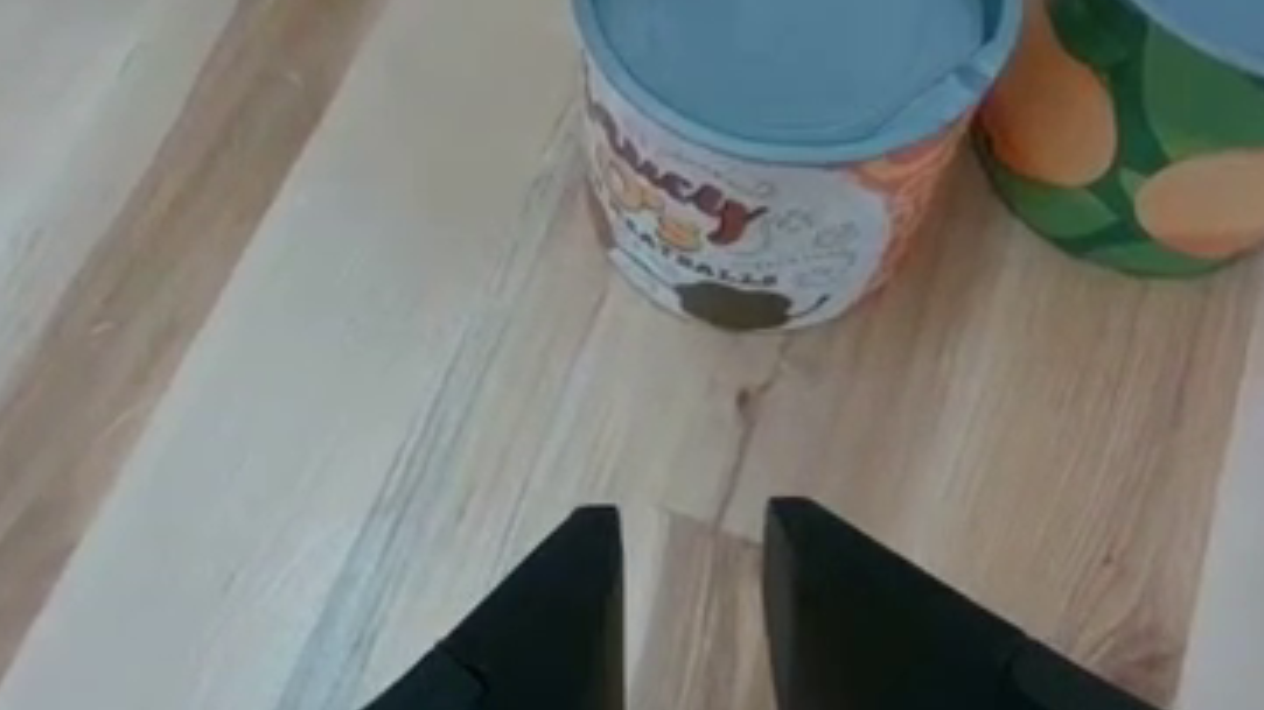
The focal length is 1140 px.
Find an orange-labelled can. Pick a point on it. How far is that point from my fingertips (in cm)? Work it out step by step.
Where the fingertips would meet: at (689, 553), depth ≈ 11.0 cm
Orange-labelled can: at (786, 64), depth ≈ 16.5 cm
Ahead = object depth − fingertip depth = 16.5 − 11.0 = 5.5 cm
Right of the fingertips ≈ 1.9 cm
Down from the fingertips ≈ -6.1 cm
Straight-line distance = √(ahead² + right² + down²) = √(5.5² + 1.9² + (-6.1)²) = 8.4 cm
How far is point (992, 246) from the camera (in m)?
0.207
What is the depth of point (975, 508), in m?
0.189
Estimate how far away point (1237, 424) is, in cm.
19.3
